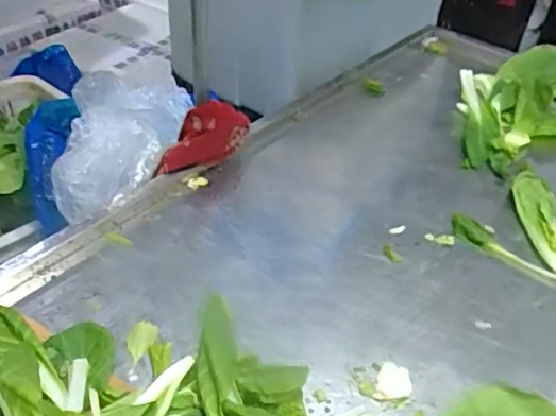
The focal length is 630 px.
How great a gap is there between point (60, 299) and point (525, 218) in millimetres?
514

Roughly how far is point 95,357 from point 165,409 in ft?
0.353

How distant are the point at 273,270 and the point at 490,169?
0.328 meters

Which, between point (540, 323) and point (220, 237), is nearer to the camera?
point (540, 323)

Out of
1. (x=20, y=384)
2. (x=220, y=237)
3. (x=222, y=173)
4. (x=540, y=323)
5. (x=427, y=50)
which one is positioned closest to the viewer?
(x=20, y=384)

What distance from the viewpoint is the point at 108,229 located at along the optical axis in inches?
27.00

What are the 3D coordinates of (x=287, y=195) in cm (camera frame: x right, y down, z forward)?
(1.1, -1.5, 77.8)

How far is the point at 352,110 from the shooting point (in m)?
0.947

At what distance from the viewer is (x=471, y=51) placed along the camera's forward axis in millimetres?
1075

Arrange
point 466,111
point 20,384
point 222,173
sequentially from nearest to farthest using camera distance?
point 20,384 → point 222,173 → point 466,111

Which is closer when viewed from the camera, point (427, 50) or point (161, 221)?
point (161, 221)

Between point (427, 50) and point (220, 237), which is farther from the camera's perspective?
point (427, 50)

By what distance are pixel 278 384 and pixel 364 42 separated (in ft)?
3.262

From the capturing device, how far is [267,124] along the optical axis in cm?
85.2

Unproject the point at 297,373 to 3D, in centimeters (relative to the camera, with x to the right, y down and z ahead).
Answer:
(1.6, 13.9, 53.1)

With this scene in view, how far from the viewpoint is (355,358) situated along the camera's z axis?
0.590m

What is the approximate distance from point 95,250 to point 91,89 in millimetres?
311

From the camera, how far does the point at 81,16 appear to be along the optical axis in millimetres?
1910

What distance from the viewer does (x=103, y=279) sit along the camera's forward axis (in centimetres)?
64.0

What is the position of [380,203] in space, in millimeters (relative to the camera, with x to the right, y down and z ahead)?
(123, -6, 775)

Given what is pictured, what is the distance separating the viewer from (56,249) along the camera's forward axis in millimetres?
645

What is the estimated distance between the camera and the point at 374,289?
659 millimetres

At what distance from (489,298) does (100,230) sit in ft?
1.361
